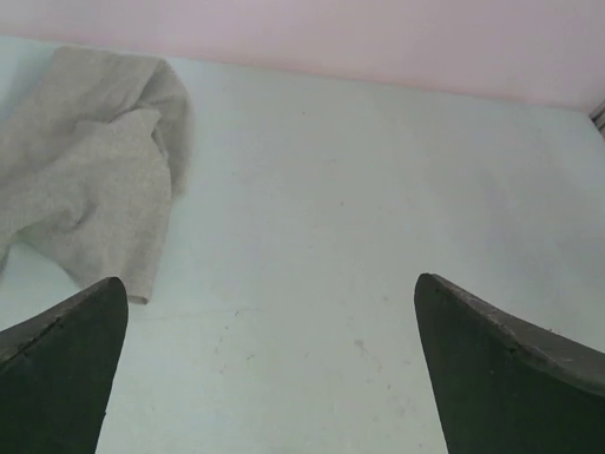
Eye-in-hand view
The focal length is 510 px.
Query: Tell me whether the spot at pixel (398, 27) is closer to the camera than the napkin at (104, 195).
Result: no
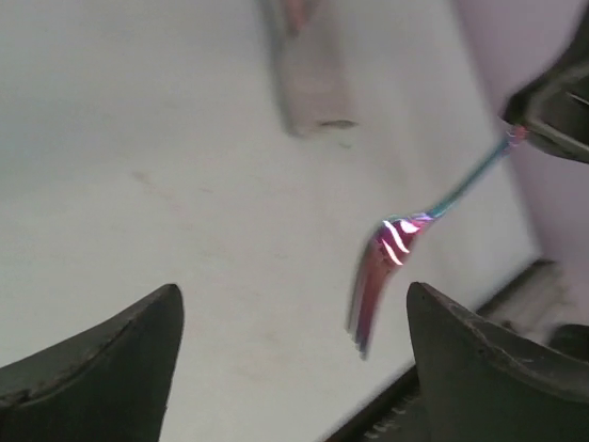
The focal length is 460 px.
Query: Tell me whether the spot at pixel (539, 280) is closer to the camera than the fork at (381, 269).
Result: no
